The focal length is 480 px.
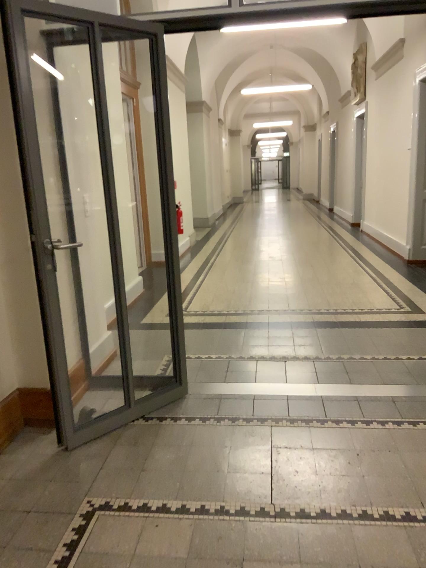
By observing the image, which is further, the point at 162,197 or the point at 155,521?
the point at 162,197

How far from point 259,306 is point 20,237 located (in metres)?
2.72

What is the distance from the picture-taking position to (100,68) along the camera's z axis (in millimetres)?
2637

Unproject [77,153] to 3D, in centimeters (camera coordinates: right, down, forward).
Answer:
(-88, -81, 311)

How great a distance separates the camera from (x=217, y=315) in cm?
448

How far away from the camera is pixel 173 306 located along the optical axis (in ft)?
9.34

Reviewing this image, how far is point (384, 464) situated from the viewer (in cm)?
217

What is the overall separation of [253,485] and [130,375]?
125 cm

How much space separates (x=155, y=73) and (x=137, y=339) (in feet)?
7.01

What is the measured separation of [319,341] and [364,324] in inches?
23.4

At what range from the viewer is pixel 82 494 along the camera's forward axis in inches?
81.0

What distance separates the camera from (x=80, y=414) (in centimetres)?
247

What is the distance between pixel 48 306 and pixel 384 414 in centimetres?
185

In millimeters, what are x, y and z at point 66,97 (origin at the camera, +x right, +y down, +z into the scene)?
(-943, -1167, 3082)

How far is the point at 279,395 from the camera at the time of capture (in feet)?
9.43

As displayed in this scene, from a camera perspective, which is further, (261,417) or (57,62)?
(57,62)

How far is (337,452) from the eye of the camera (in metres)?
2.27

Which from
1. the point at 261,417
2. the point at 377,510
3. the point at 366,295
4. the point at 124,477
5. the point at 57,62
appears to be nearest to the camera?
the point at 377,510

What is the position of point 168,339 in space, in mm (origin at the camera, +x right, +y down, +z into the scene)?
(-341, 485, 3738)

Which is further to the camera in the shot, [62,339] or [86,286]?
[86,286]

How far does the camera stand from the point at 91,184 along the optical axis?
129 inches

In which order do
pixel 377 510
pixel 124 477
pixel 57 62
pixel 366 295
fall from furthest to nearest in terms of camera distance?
pixel 366 295, pixel 57 62, pixel 124 477, pixel 377 510

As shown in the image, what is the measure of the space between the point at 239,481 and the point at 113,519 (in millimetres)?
553
